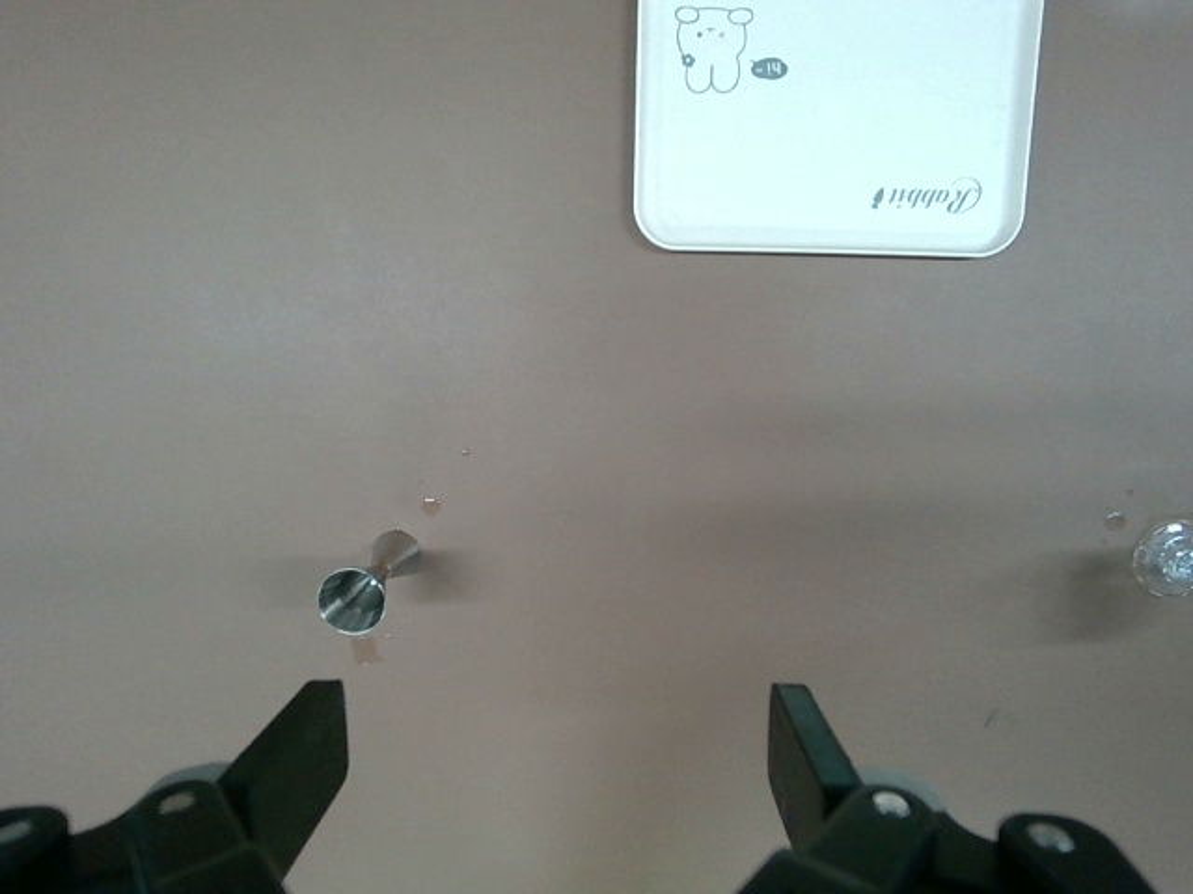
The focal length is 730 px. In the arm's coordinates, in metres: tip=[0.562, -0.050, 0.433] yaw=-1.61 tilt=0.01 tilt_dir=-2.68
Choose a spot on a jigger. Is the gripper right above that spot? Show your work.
Jigger: at (355, 591)
Spot straight below the gripper: (587, 478)
Gap right in the image ≈ -0.161 m
Gap up in the image ≈ -0.062 m
Image right, in the arm's axes = (cos(yaw), sin(yaw)) = (cos(-1.61), sin(-1.61)) = (-0.039, -0.999)
Image up, in the arm's axes = (-sin(yaw), cos(yaw)) = (0.999, -0.039)
Move = gap right * image right + gap up * image up = -0.161 * (-0.039, -0.999) + (-0.062) * (0.999, -0.039) = (-0.056, 0.163) m
Goal = tip + move = (0.562, -0.050) + (-0.056, 0.163) = (0.506, 0.113) m
Distance to move = sqrt((-0.056)^2 + 0.163^2) = 0.172 m
Lined up (within 0.02 m)? 0.172 >= 0.02, so no
